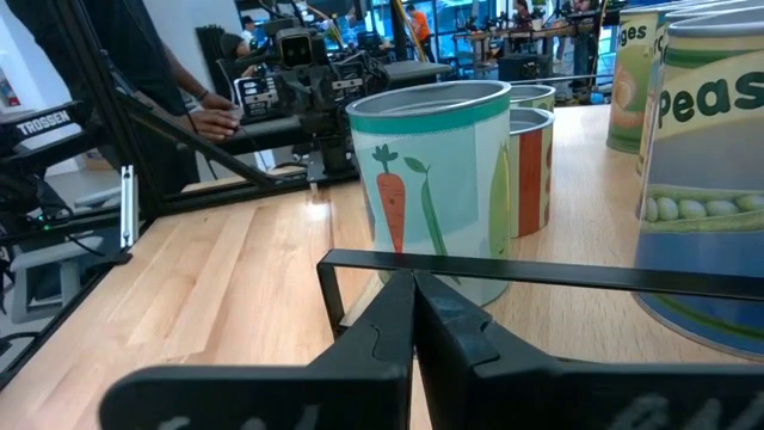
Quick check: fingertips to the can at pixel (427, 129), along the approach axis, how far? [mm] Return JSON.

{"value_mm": 39}

